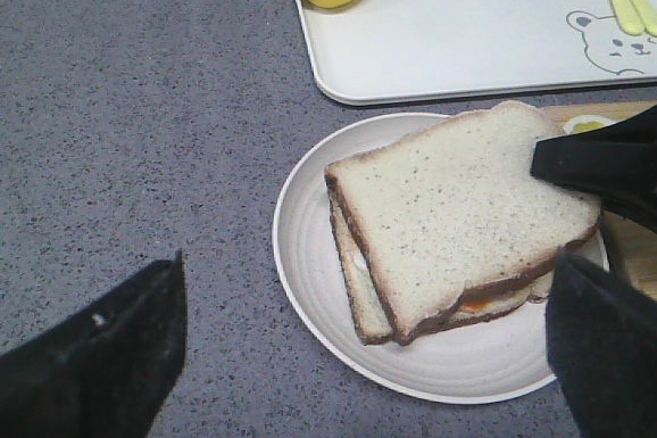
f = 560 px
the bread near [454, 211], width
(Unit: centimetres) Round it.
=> 13
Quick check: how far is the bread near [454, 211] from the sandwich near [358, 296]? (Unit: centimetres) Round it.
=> 7
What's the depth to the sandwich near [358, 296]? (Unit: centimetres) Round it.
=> 31
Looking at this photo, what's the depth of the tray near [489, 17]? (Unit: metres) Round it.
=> 0.53
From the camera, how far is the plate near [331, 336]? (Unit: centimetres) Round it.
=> 29
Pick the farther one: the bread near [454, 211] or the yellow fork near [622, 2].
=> yellow fork
